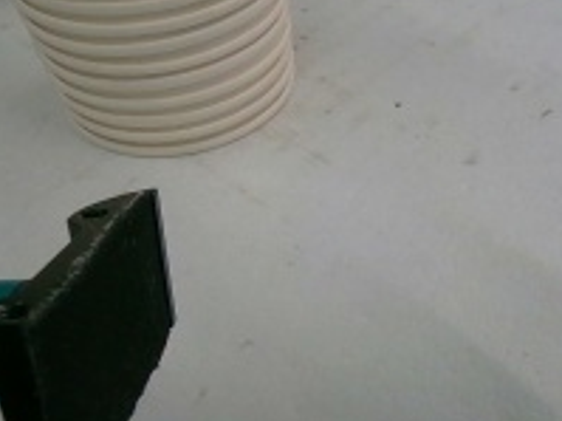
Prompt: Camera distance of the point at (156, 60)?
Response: 16.2 cm

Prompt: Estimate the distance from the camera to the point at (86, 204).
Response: 17.0 cm

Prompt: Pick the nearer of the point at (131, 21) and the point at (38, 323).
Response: the point at (38, 323)

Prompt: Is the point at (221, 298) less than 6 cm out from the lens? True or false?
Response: false

